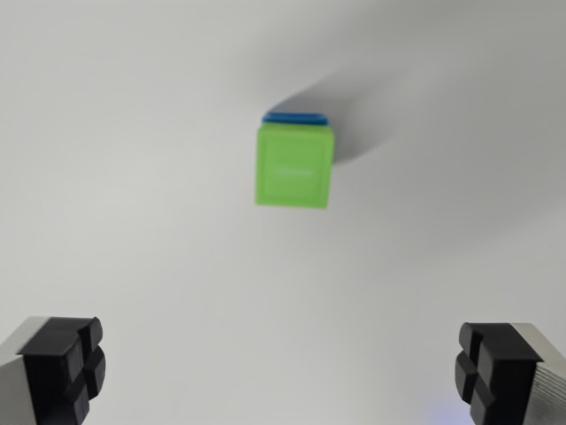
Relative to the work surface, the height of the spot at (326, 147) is 0.104 m.
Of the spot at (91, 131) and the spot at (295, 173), the spot at (91, 131) is lower.
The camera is 0.415 m above the work surface.
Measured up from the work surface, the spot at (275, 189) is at 0.104 m.
